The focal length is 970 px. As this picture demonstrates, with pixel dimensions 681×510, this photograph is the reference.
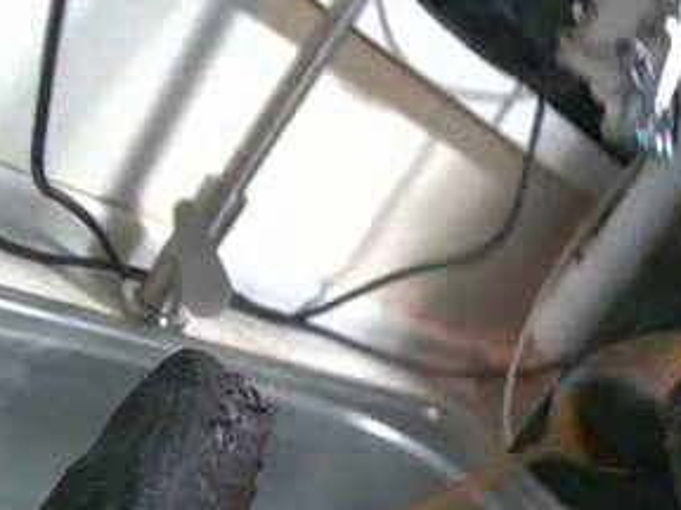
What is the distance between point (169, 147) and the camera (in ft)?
1.899

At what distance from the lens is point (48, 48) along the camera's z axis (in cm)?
42.1

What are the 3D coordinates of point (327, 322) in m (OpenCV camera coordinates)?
(-0.011, 0.052, 0.723)

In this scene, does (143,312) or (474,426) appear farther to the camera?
(474,426)

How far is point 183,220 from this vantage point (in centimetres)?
50.1

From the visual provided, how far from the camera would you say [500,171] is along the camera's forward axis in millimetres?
758

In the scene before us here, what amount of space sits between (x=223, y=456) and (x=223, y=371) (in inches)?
0.46

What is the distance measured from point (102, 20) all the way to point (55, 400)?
20.1 centimetres

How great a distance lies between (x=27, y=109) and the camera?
0.521 metres

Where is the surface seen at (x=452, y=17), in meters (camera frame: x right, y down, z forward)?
(0.078, -0.164, 0.679)

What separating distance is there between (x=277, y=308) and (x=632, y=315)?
0.257 meters

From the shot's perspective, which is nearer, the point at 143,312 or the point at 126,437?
the point at 126,437

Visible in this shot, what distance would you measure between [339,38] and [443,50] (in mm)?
117

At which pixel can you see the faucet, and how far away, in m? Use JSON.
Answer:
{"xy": [346, 10], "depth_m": 0.516}

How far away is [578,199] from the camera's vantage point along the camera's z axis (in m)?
0.799

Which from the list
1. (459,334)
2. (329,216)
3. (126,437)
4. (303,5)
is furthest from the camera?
(459,334)

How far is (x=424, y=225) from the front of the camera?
745 mm

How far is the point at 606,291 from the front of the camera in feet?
2.320
